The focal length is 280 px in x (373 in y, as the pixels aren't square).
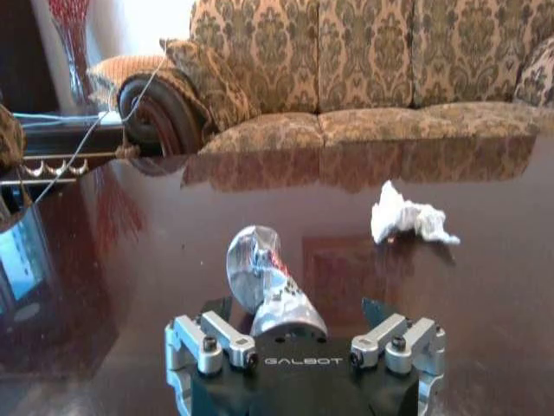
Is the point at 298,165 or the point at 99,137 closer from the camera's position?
the point at 298,165

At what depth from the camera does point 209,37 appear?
1.56 meters

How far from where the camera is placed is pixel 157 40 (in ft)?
6.16

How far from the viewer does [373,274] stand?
31.4cm

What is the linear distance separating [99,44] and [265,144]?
1600 mm

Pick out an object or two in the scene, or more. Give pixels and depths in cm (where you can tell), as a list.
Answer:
- white paper wad (407,217): 36.6 cm
- crumpled silvery wrapper (266,284)

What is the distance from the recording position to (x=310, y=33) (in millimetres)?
1547

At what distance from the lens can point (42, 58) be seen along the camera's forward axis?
1.93m

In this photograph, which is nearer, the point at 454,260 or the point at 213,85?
the point at 454,260

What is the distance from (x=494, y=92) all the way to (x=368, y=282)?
166.8 cm

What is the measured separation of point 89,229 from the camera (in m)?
0.42

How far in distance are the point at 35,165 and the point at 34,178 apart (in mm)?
43

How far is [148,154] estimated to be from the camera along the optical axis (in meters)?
1.21

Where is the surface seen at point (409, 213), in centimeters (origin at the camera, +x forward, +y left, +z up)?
(36.6, -17.0, -0.2)

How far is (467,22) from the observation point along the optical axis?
1447 mm

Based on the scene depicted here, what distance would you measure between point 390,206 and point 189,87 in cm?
105.7

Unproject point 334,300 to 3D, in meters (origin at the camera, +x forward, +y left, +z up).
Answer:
(0.280, -0.055, -0.067)

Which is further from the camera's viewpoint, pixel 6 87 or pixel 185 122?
pixel 6 87
